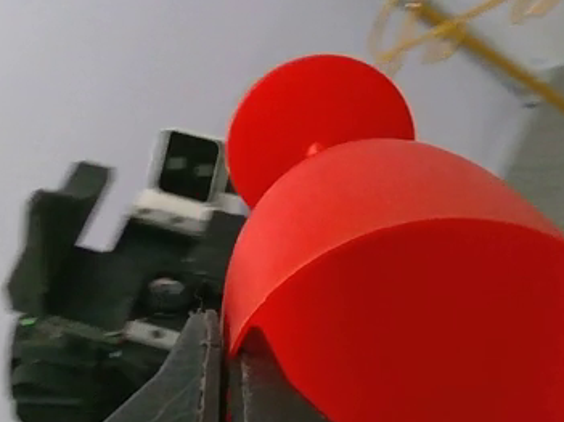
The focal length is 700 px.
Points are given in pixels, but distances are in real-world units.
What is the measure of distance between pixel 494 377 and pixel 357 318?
28mm

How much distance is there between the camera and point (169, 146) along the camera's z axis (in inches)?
16.97

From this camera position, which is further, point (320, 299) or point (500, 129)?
point (500, 129)

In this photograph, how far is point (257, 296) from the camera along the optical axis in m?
0.122

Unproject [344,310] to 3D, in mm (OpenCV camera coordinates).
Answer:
(11, 17, 120)

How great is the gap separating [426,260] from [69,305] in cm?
26.9

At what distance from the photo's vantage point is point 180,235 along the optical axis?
1.299 ft

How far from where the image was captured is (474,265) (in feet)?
0.387

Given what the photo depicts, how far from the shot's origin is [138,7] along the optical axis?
0.843 m

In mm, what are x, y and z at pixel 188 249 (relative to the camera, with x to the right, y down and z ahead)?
(-53, 22, 392)

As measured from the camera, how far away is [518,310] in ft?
0.399

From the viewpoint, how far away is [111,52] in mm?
830

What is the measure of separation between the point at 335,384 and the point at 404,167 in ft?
0.145

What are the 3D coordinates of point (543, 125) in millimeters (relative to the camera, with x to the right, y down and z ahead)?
(323, -104, 890)

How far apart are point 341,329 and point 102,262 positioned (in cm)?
27.1

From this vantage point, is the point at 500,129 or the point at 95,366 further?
the point at 500,129

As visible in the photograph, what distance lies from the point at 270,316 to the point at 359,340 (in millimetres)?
16

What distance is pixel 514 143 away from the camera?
92.1 cm

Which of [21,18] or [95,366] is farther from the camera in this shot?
[21,18]

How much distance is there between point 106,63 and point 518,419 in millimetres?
773

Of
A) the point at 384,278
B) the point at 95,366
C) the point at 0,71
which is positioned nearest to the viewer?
the point at 384,278

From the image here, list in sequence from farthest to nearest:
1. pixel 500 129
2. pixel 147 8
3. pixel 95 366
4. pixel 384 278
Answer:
pixel 500 129 > pixel 147 8 > pixel 95 366 > pixel 384 278

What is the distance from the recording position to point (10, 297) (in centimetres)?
32.6
